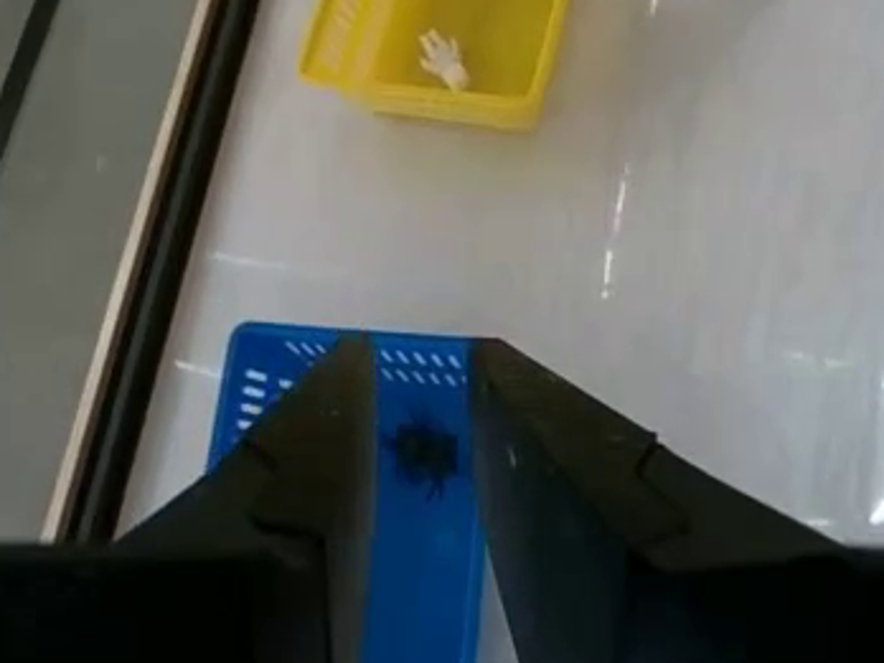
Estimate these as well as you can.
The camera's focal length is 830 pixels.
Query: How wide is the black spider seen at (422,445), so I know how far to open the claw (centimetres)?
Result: 3.1cm.
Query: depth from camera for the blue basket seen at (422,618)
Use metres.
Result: 0.334m.
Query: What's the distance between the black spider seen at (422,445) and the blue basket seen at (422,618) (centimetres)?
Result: 6.8cm.
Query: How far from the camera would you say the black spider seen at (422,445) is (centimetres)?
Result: 35.2cm.
